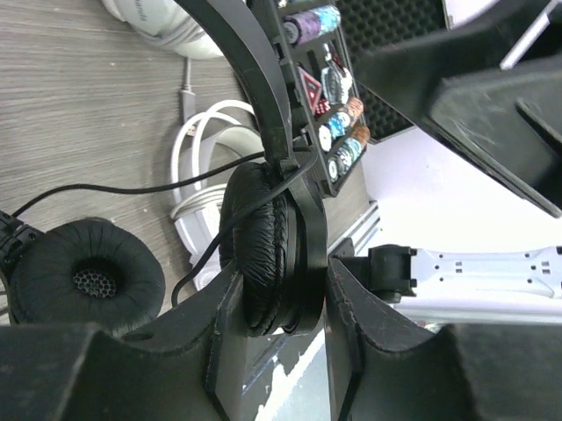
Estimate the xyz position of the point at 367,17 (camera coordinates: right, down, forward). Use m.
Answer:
(0.154, -0.344, 0.669)

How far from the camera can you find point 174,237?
0.377 m

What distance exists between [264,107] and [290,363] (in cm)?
48.5

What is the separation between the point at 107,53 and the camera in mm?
330

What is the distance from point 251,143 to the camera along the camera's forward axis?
1.502ft

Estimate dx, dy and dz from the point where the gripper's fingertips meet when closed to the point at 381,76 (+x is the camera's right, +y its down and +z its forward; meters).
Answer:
(0.046, -0.082, 0.029)

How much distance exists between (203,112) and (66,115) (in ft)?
0.446

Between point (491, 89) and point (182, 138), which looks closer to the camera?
point (491, 89)

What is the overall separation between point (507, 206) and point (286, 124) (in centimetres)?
81.5

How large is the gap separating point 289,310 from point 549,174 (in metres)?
0.124

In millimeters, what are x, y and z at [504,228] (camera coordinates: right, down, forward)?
(478, 39, 794)

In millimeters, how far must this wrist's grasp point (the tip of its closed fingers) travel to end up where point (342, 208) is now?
604

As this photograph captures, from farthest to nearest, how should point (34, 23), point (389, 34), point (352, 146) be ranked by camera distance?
point (389, 34) → point (352, 146) → point (34, 23)

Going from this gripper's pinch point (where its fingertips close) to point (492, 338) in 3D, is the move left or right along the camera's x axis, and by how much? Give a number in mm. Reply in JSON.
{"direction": "right", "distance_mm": 17}

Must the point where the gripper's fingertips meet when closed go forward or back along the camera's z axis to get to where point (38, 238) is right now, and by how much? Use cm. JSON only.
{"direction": "forward", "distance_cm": 3.0}

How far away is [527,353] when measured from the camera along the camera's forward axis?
3.1 centimetres

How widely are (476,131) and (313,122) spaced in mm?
419

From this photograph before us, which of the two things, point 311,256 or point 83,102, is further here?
point 83,102

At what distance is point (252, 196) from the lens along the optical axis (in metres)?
0.126

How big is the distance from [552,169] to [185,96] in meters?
0.338

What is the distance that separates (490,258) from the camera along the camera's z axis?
516mm

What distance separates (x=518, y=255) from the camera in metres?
0.500

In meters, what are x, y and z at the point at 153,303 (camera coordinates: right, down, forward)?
(-0.066, 0.048, 0.197)

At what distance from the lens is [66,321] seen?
16.6 cm

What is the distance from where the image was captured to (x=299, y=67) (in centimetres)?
52.6

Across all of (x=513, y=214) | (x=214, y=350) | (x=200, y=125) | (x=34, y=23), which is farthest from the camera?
(x=513, y=214)
